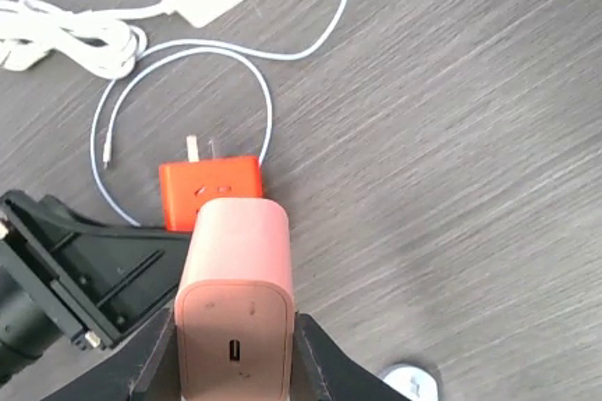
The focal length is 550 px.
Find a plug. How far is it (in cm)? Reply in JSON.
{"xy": [194, 183], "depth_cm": 31.9}
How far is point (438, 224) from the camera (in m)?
0.328
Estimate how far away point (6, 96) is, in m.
0.510
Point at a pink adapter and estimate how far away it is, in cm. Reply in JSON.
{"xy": [234, 305], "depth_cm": 12.3}
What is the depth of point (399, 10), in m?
0.347
